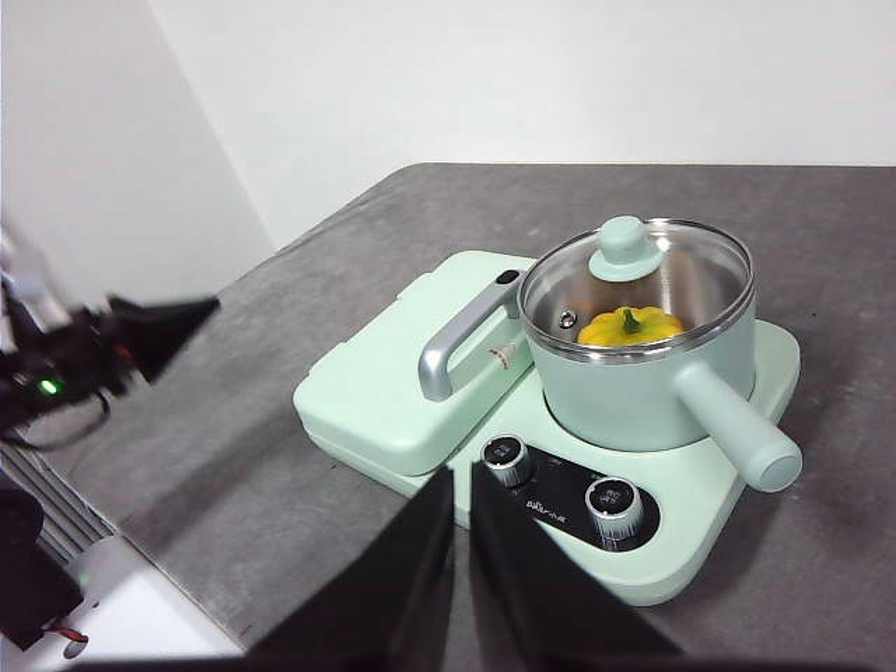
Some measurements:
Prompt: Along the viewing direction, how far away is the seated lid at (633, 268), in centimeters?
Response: 40.6cm

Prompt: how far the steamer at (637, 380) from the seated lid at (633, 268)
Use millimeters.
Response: 73mm

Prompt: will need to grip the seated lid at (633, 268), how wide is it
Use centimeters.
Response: 9.3cm

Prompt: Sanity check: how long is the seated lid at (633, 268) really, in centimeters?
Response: 15.1cm

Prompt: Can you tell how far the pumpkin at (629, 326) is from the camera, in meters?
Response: 0.441m

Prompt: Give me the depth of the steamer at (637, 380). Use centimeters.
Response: 38.9cm

